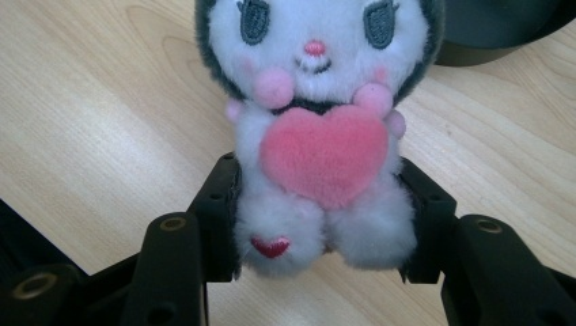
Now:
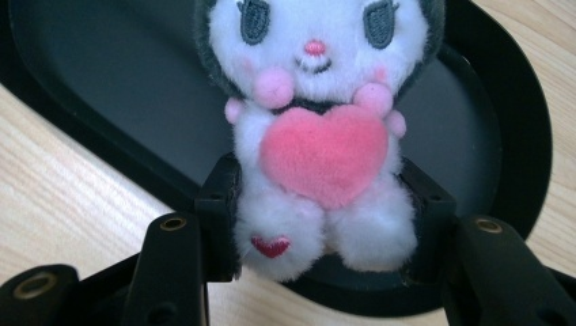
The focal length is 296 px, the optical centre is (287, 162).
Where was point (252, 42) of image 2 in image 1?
moved
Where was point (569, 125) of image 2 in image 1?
out of view
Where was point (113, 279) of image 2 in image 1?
on the gripper
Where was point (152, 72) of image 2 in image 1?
out of view
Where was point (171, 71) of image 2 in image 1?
out of view
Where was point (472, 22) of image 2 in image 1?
out of view
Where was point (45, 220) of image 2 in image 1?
out of view
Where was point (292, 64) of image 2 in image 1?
moved
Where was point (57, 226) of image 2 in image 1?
out of view
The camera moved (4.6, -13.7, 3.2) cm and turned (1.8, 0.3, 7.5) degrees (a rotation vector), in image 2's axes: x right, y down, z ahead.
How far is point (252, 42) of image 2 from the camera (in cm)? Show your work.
In image 1: it moved, so can't triangulate
Estimated depth ≈ 7.2 cm
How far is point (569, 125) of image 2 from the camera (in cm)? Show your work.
In image 1: out of view, so can't triangulate
Estimated depth ≈ 16.9 cm
